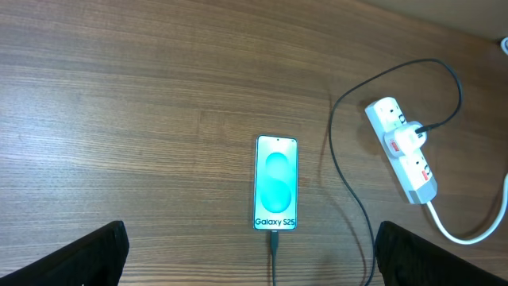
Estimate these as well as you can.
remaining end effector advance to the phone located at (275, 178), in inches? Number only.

10.7

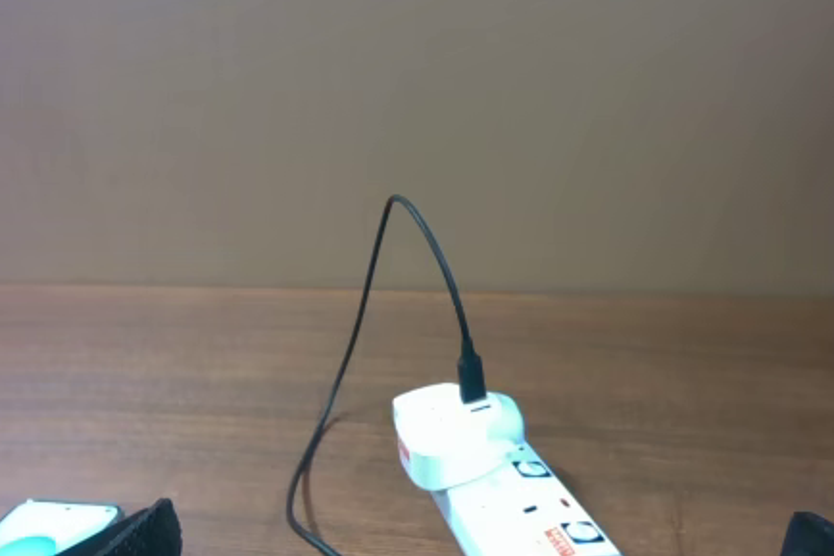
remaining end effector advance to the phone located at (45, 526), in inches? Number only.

7.6

